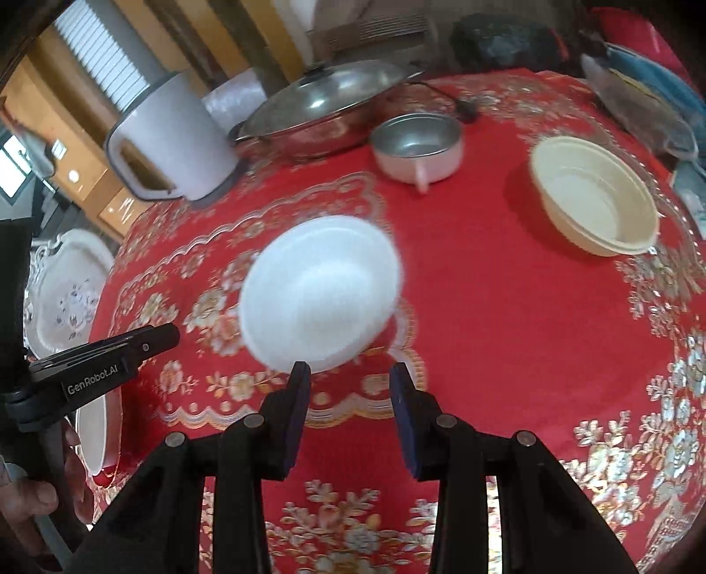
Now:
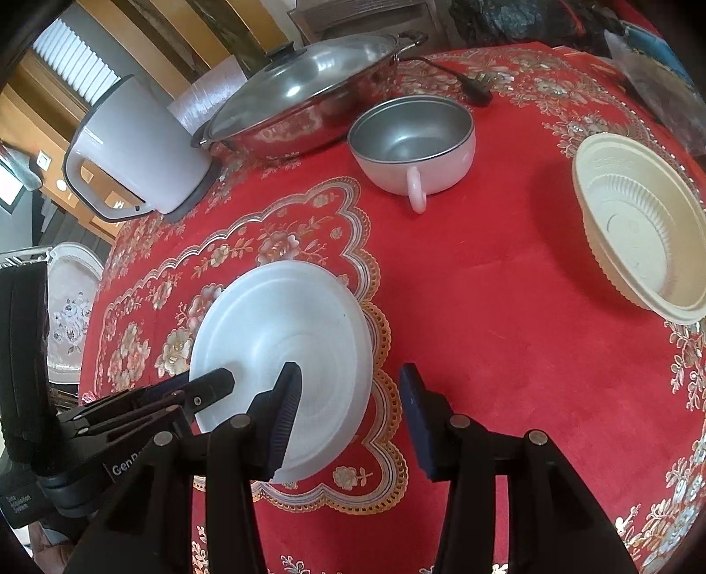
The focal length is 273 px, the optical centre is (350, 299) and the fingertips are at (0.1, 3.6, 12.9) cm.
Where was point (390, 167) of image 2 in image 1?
[403, 160]
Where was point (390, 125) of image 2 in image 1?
[402, 133]
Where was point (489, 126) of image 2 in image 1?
[474, 137]
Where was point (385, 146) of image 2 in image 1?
[399, 146]
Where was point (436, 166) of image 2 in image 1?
[436, 160]
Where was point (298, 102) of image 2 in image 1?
[329, 113]
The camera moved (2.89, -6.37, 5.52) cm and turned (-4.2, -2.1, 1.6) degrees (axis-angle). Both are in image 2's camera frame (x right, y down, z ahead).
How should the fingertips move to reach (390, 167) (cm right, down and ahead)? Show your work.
Match in image 1: (403, 160)
Lens distortion: too large to triangulate
Estimated depth ≈ 16.8 cm
Right of the camera ≈ 2.7 cm
Down from the camera ≈ -8.9 cm
Offset = (right, down, depth) - fingertips = (2.7, -8.9, 16.8) - (0.1, 3.6, 12.9) = (2.6, -12.5, 3.9) cm
If I closed now, would that point be between the fingertips? no
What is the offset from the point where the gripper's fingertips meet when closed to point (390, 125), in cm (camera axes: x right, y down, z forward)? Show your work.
Match in image 1: (402, 133)
Lens distortion: too large to triangulate
Estimated depth ≈ 21.1 cm
Right of the camera ≈ 3.7 cm
Down from the camera ≈ -15.9 cm
Offset = (right, down, depth) - fingertips = (3.7, -15.9, 21.1) - (0.1, 3.6, 12.9) = (3.6, -19.5, 8.2) cm
If I closed now, would that point be between the fingertips? no
